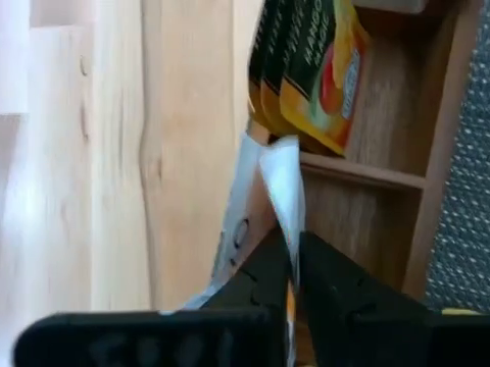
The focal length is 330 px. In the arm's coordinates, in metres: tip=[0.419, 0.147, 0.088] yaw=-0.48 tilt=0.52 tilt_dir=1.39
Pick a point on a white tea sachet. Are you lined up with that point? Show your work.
White tea sachet: pixel (274, 194)
Going straight down, the gripper lands at: (307, 241)
Offset right in the picture ≈ -0.005 m
Offset up in the picture ≈ 0.014 m
Picture right, in the arm's axes = (cos(yaw), sin(yaw)) = (cos(-0.48), sin(-0.48)) = (0.887, -0.462)
Picture up, in the arm's axes = (-sin(yaw), cos(yaw)) = (0.462, 0.887)
Move = offset right × picture right + offset up × picture up = -0.005 × (0.887, -0.462) + 0.014 × (0.462, 0.887) = (0.002, 0.015) m
Target = tip + move = (0.419, 0.147) + (0.002, 0.015) = (0.421, 0.162) m
Distance to move = √(0.002² + 0.015²) = 0.015 m
Lined up (within 0.02 m)? 0.015 < 0.02, so yes
